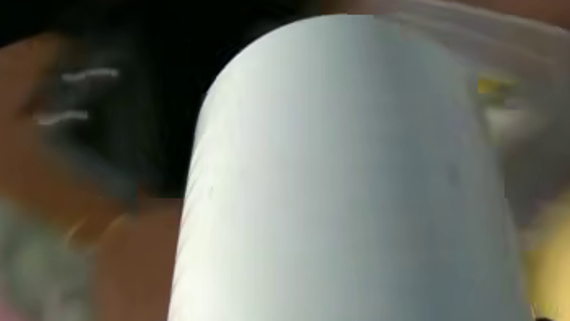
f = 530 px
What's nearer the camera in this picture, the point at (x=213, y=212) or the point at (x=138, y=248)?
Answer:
the point at (x=213, y=212)
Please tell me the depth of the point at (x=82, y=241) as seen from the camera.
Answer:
about 106.7 cm
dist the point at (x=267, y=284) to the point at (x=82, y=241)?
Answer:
about 107.1 cm
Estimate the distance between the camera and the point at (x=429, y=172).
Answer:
about 8.7 cm
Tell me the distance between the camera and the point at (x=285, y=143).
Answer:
about 9.2 cm
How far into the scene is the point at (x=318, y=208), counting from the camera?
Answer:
about 8.2 cm
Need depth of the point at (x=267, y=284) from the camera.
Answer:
about 7.7 cm
